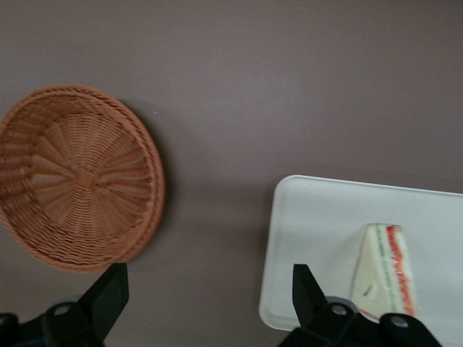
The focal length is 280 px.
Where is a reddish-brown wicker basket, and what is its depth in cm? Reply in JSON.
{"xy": [73, 178], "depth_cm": 47.2}
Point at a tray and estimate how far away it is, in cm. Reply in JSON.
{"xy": [318, 224], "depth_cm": 44.9}
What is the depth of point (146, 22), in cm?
43.7
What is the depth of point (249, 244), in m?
0.468
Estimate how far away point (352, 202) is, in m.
0.439
